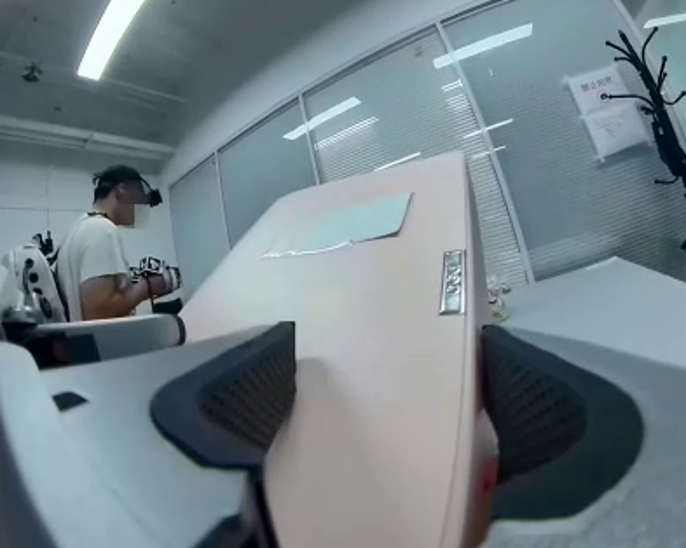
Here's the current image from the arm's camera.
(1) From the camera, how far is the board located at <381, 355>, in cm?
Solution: The board located at <381, 355> sits about 10.2 centimeters away.
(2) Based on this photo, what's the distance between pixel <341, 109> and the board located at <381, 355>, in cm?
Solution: Around 174.1 centimeters, point to point.
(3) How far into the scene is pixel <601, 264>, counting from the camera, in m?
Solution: 0.889 meters, roughly.
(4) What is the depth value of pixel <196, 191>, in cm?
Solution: 242.9 centimeters.
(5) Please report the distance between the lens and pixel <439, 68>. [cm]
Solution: Somewhere near 109.1 centimeters.
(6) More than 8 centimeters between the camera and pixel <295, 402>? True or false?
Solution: True
